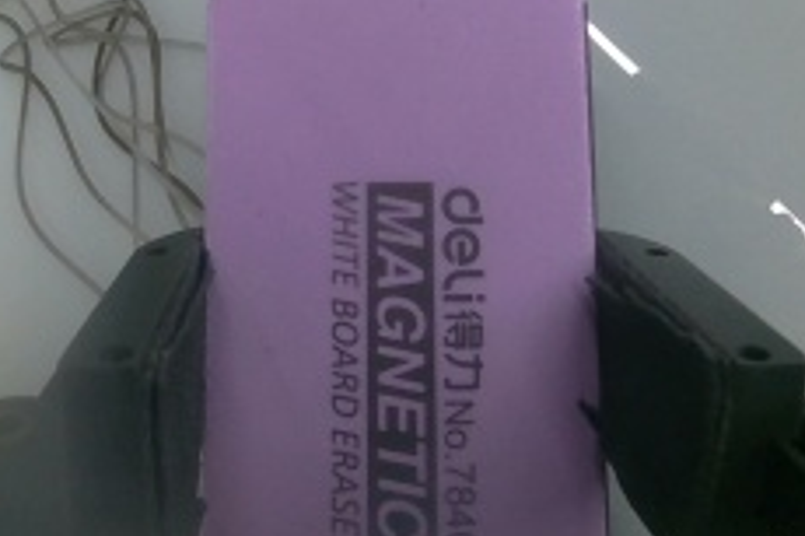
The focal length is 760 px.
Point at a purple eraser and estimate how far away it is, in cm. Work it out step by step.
Location: (407, 478)
Endpoints: (212, 312), (589, 301)
Size in pixels = sqrt((589 - 212)^2 + (312 - 301)^2) = 377 px
True size: about 4.1 cm
Distance = focal length * true size / size in pixels = 760 * 4.1 / 377 = 8.3 cm
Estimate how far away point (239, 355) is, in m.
0.08
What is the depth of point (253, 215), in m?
0.09
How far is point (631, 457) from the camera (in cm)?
7.8
